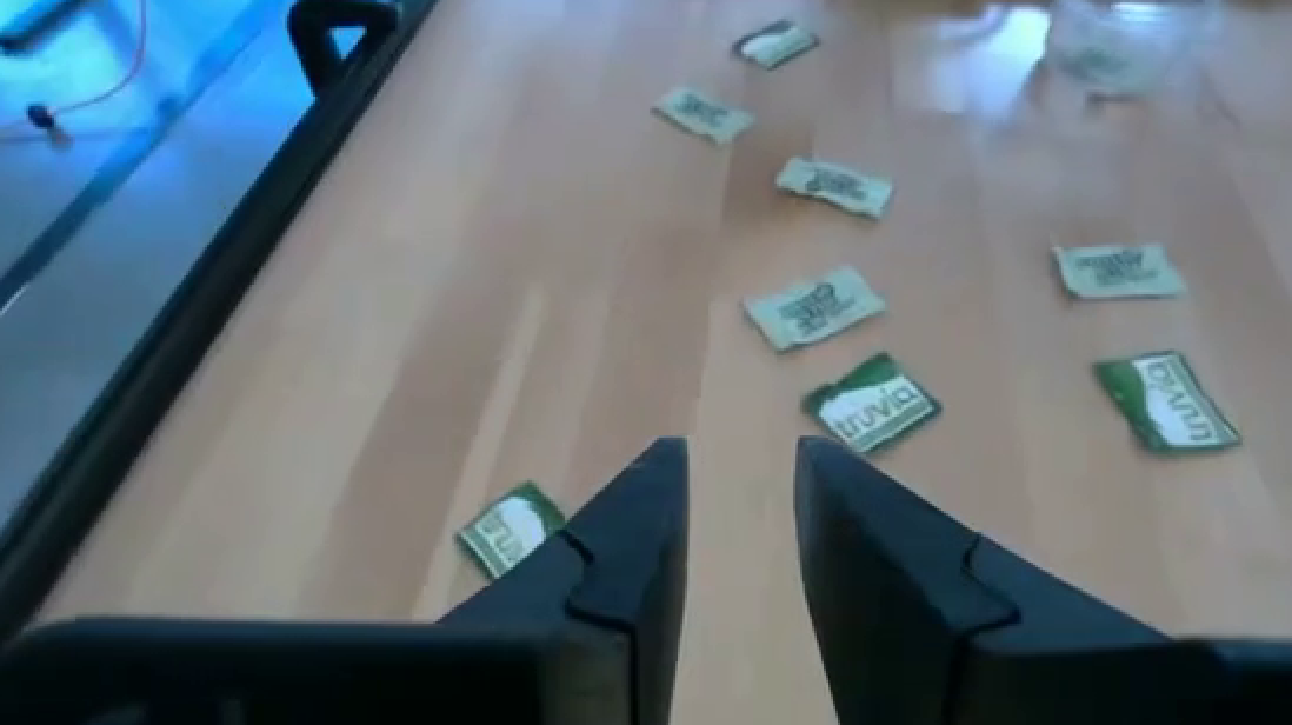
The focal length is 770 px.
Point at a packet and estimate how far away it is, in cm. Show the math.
Position in the image: (504, 537)
Edge pixels: (473, 559), (547, 497)
Span in the image = sqrt((547 - 473)**2 + (559 - 497)**2) = 97 px
Real span ~ 3.8 cm
Distance from the camera = focal length * real span / span in the image = 770 * 3.8 / 97 = 30.2 cm
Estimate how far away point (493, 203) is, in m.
0.435
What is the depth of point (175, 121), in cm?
192.9
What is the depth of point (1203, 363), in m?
0.346
